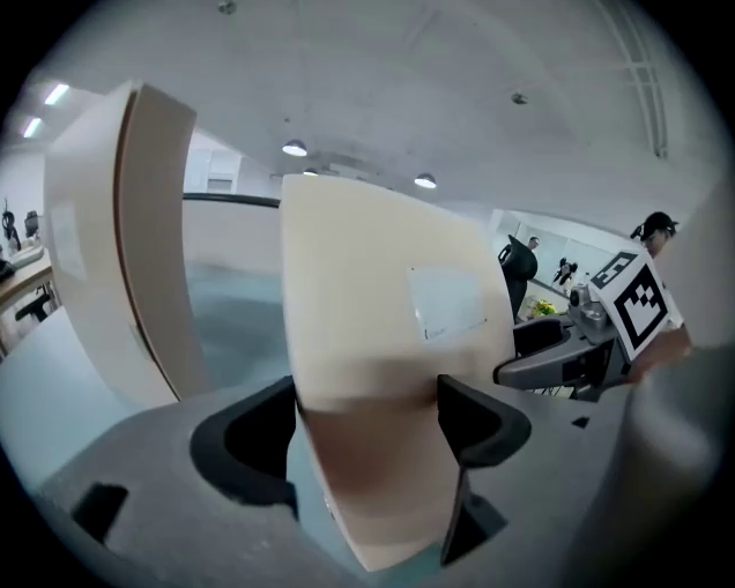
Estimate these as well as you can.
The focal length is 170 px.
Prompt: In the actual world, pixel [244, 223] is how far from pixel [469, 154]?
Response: Straight line: 5.10 meters.

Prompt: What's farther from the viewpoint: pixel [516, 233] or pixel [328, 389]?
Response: Pixel [516, 233], I'd say.

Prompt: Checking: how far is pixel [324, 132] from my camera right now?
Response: That's 3.63 meters.

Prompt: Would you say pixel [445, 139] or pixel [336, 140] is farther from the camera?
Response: Pixel [336, 140], I'd say.

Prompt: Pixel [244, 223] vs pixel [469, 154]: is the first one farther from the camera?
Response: no

